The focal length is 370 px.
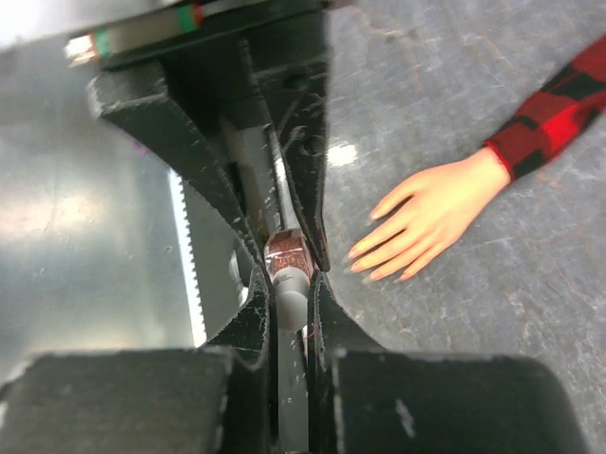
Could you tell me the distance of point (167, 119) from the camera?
106 mm

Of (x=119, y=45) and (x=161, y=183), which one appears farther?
(x=161, y=183)

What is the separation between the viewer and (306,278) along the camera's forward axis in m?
0.148

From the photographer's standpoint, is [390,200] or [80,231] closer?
[390,200]

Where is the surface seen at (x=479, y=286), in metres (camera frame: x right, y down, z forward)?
(0.203, 0.066, 0.420)

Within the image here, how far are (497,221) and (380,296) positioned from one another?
15.9cm

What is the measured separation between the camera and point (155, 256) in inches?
18.30

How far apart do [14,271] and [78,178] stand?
0.152 meters

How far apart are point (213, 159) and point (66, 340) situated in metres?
0.473

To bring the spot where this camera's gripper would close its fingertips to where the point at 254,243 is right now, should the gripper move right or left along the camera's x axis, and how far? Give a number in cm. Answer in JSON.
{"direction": "left", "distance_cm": 1.9}

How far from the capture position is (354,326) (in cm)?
9.1

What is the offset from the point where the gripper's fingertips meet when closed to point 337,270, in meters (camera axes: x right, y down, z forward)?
(0.045, 0.029, 0.291)

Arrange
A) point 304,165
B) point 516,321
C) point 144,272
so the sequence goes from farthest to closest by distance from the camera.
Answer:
point 144,272
point 516,321
point 304,165

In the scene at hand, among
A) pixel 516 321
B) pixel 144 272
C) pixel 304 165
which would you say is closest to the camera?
pixel 304 165

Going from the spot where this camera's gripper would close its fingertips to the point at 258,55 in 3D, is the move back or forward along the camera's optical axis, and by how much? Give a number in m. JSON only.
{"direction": "back", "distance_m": 0.055}

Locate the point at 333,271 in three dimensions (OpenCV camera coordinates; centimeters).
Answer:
(3.8, 5.2, 44.0)

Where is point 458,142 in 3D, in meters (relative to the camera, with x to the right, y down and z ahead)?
(0.183, -0.099, 0.428)

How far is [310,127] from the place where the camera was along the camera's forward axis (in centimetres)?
12.4

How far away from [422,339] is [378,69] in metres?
0.322

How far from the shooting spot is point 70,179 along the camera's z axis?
48.2 cm

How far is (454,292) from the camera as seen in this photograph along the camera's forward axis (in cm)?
42.3

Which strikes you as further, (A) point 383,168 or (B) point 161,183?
(B) point 161,183

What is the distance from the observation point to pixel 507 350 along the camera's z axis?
1.360 ft

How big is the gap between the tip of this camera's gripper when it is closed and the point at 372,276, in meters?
0.292

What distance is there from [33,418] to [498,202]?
0.464m

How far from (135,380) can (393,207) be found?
15.98 inches

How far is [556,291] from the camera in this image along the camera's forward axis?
1.346 ft
